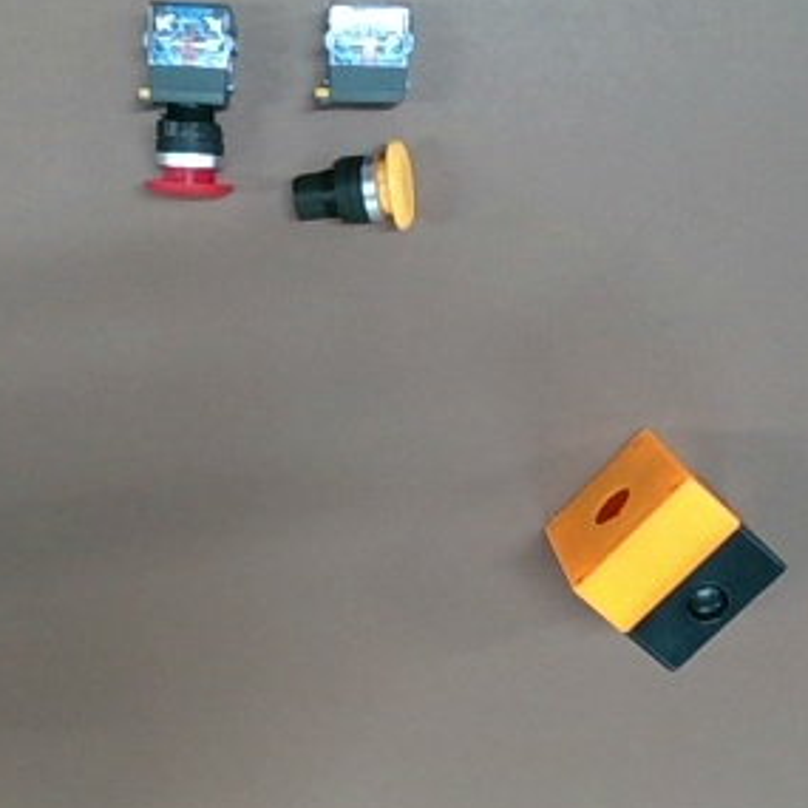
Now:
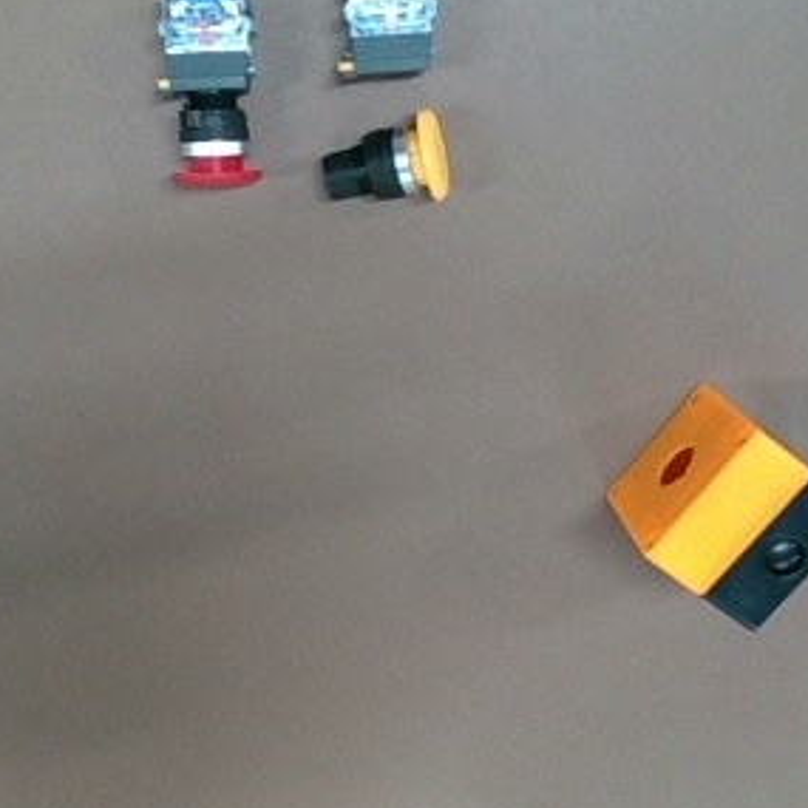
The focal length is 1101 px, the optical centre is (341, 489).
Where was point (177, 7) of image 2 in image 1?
[163, 20]
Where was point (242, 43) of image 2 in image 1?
[223, 61]
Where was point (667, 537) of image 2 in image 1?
[597, 573]
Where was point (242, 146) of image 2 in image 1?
[216, 160]
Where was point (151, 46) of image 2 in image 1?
[135, 56]
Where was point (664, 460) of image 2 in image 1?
[601, 499]
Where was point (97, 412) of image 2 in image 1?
[54, 406]
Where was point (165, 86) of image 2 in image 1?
[146, 95]
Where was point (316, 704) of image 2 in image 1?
[246, 711]
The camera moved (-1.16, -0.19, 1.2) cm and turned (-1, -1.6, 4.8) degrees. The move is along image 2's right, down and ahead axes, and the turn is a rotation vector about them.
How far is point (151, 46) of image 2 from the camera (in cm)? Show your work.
Match in image 1: (135, 56)
Lens distortion: small
Corrected for the turn = (135, 56) rotated by (1, 1.6, -4.8) degrees = (129, 54)
Shift in x = 129 - 151 = -22 px
Pixels from centre = 129 - 341 = -212 px
Depth = (focal length · move right - pixels from centre · move ahead) / shift = (1101 · (-1.16) - (-212) · 1.2) / (-22) = (-1277.16 - (-254.4)) / (-22) = -1022.76 / (-22) = 46.5 cm
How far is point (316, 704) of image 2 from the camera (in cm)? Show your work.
Match in image 1: (246, 711)
Lens distortion: small
Corrected for the turn = (246, 711) rotated by (1, 1.6, -4.8) degrees = (295, 697)
Shift in x = 295 - 316 = -21 px
Pixels from centre = 295 - 341 = -46 px
Depth = (focal length · move right - pixels from centre · move ahead) / shift = (1101 · (-1.16) - (-46) · 1.2) / (-21) = (-1277.16 - (-55.2)) / (-21) = -1221.96 / (-21) = 58.2 cm
